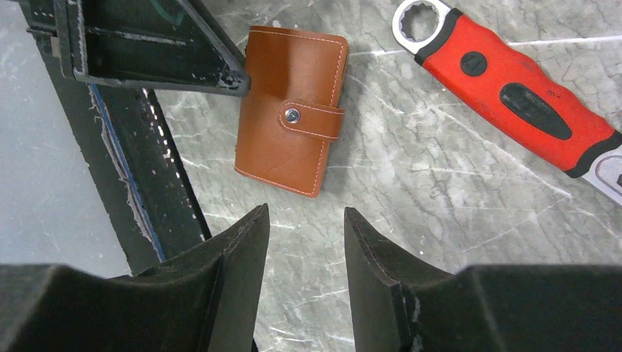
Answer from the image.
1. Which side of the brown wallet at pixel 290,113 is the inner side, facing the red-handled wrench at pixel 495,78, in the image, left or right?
Right.
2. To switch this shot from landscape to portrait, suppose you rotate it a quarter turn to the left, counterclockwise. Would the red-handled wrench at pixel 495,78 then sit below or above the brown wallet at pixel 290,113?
Above.
